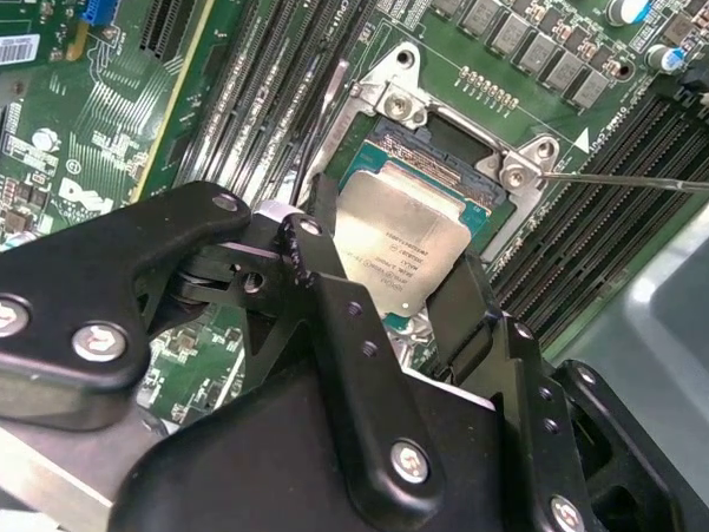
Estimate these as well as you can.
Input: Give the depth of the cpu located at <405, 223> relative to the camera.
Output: Somewhere near 14.1 cm.
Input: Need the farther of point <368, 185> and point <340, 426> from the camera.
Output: It would be point <368, 185>.
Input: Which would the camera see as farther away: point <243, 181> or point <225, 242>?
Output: Point <243, 181> is farther.
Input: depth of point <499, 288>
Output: 18.3 cm, roughly.
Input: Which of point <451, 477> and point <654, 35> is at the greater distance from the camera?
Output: I think point <654, 35>.
